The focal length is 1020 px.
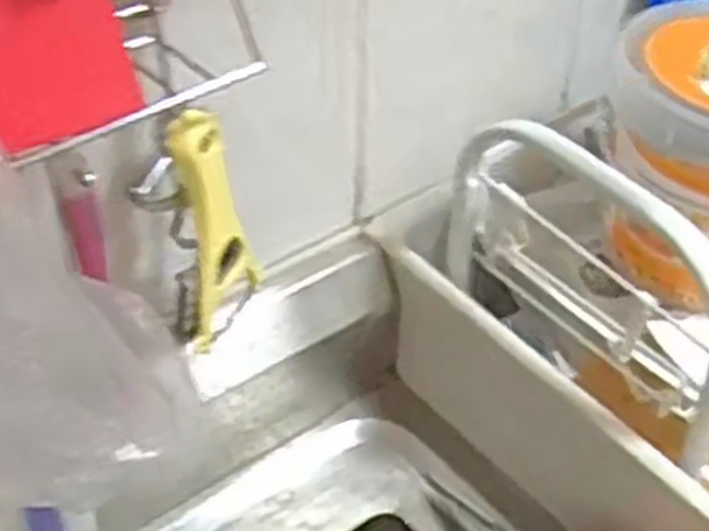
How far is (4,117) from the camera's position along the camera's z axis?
0.440 meters

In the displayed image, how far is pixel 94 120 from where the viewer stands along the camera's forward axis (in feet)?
1.499

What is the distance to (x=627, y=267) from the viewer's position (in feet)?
2.256

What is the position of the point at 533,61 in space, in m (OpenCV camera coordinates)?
(0.132, -0.150, 0.738)

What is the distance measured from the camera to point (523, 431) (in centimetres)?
65.9

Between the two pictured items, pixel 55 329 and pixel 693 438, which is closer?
pixel 55 329

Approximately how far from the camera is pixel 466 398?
2.287ft

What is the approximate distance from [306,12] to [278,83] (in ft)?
0.158

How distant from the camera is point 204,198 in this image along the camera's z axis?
1.695 feet

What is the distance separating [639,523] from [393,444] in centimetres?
17.8

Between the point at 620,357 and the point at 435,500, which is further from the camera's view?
the point at 435,500

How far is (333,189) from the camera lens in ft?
2.227

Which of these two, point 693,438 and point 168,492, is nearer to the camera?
point 693,438

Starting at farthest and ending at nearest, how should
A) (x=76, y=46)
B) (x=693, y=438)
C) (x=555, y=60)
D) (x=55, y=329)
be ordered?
(x=555, y=60) > (x=693, y=438) > (x=76, y=46) > (x=55, y=329)

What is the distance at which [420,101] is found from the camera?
682 mm

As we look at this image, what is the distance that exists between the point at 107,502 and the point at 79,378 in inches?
11.98

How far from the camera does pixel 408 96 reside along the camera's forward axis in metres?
0.671

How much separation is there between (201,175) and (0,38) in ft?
0.379

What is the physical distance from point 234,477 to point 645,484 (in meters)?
0.273

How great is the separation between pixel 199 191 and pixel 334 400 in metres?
0.290

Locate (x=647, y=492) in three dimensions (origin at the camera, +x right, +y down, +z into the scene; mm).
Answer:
(168, 131, 579)

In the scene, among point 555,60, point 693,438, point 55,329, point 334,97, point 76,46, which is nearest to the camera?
point 55,329

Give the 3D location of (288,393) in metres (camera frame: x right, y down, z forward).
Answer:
(-0.044, 0.086, 0.699)
